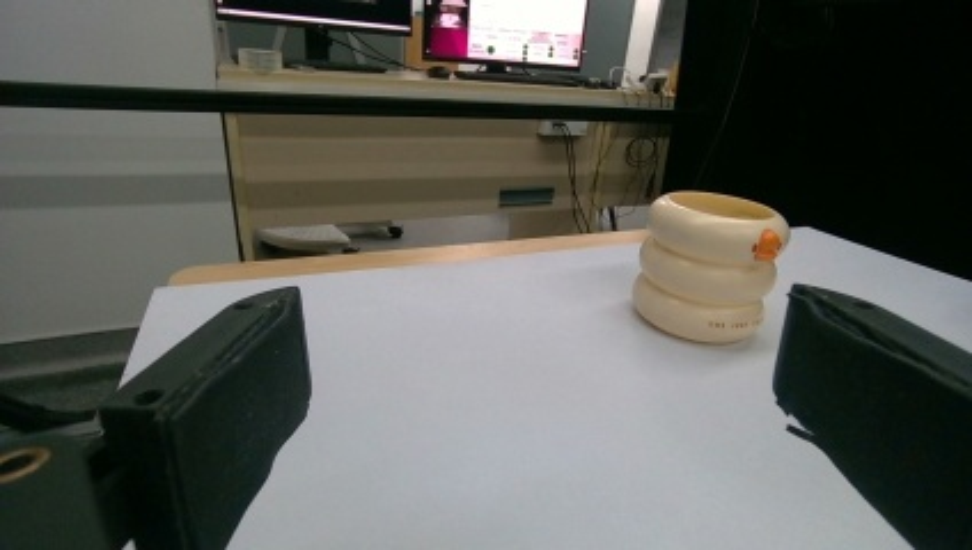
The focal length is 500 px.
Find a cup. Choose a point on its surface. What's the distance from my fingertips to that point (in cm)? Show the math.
Where the fingertips would meet: at (529, 307), depth ≈ 11.4 cm
Cup: at (714, 269), depth ≈ 35.9 cm
Forward = object depth - fingertip depth = 35.9 - 11.4 = 24.5 cm
Right of the fingertips ≈ 15.4 cm
Down from the fingertips ≈ -1.2 cm
Distance = √(forward² + right² + down²) = √(24.5² + 15.4² + (-1.2)²) = 29.0 cm
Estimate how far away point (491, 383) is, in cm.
31.8
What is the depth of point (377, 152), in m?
1.46
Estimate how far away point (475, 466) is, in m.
0.25
